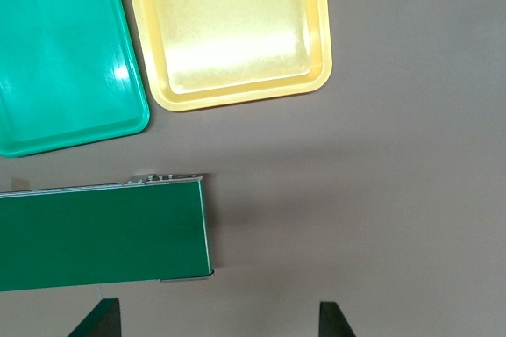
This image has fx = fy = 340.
**Question:** What's the distance between the gripper's fingertips and the long dark green conveyor belt @ <86, 236>?
**Answer:** 40.4 cm

**Question:** What's the distance between the gripper's fingertips and the yellow tray @ <234, 36>?
**Answer:** 43.5 cm

